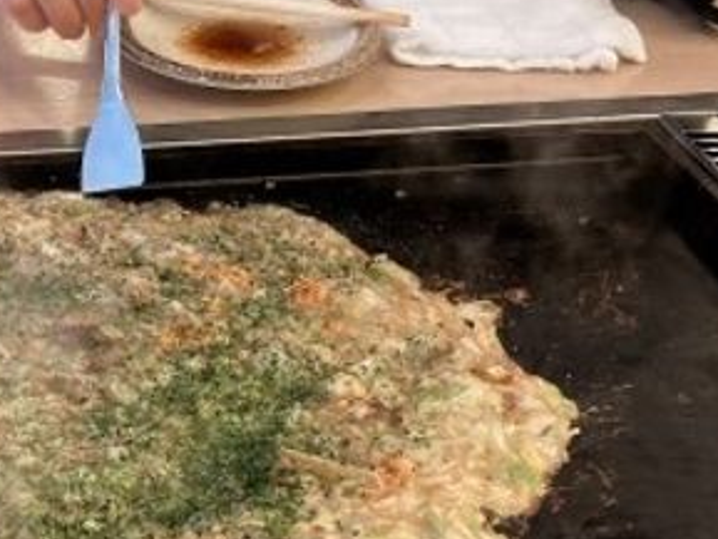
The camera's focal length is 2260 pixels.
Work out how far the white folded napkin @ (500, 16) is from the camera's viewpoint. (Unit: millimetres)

About 1092 millimetres.

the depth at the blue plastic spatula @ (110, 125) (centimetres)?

About 96.9 centimetres.

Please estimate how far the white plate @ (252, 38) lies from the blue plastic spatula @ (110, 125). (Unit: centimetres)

About 11.8 centimetres.

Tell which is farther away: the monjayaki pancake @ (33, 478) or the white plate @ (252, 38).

The white plate.

